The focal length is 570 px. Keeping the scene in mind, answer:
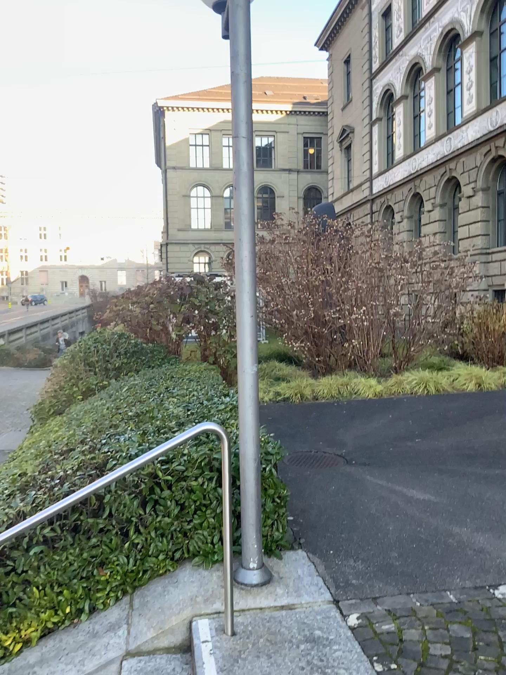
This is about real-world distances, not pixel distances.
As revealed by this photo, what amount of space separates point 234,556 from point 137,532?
64cm

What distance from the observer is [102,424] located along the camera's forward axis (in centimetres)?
465

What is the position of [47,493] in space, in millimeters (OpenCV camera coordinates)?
(-1329, 1059, 3674)

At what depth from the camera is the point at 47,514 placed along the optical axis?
2.44 metres

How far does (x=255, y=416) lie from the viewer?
10.0ft

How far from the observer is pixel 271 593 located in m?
2.90

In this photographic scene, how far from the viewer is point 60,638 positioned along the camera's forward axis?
10.1 feet

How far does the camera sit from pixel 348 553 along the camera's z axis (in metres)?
3.35

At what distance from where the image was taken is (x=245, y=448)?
302 centimetres

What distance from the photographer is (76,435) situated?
4.64 m

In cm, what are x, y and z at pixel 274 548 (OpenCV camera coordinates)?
(13, 129, 334)

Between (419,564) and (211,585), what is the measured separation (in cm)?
117

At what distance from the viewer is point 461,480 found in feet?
15.3

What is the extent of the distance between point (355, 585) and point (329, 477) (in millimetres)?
1952

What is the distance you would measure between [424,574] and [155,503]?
1.60 metres

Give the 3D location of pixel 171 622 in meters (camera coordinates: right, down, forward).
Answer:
(-0.39, 1.43, 2.76)
